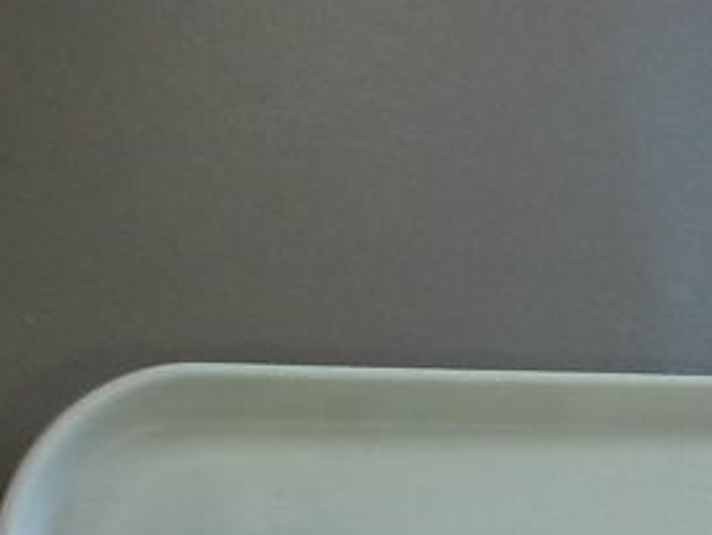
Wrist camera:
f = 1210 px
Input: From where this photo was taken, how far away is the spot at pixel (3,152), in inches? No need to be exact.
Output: 10 in
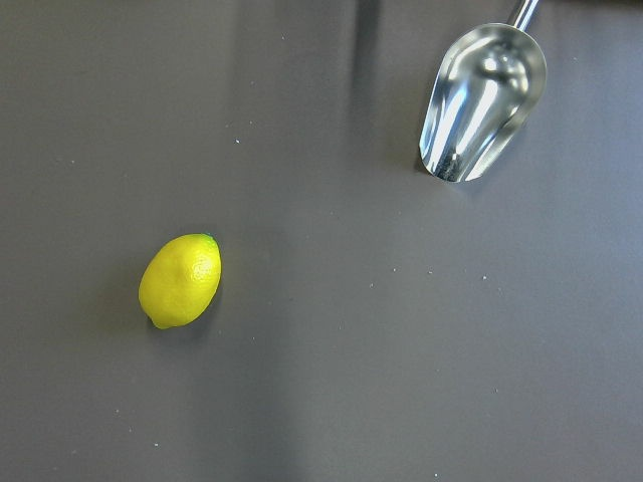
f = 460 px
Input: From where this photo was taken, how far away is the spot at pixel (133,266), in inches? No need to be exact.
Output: 18 in
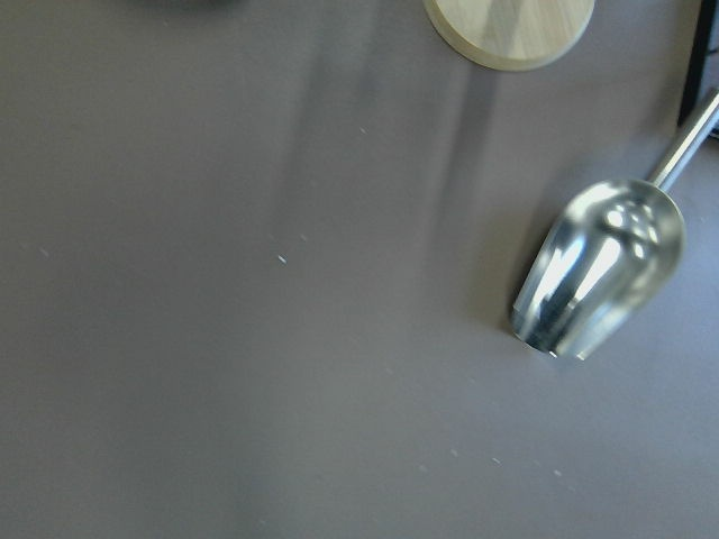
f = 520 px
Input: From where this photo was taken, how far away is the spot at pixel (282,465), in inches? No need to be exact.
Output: 15 in
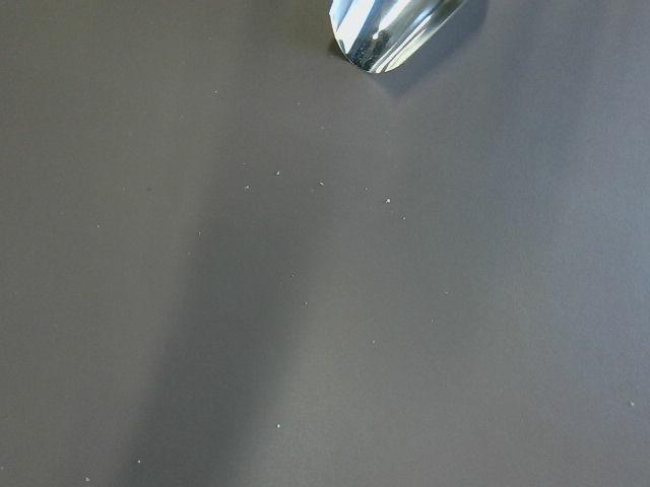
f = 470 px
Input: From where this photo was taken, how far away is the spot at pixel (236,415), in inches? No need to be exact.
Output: 14 in
